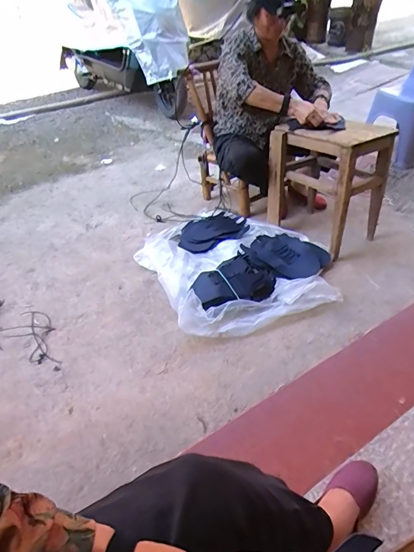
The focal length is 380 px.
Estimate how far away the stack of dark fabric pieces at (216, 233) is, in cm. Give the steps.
Edge pixels: (178, 245), (248, 224)
True size ≈ 32.3 cm
Apparent size = sqrt((248 - 178)^2 + (245 - 224)^2) = 73 px
Depth = focal length * true size / apparent size = 380 * 32.3 / 73 = 168.1 cm
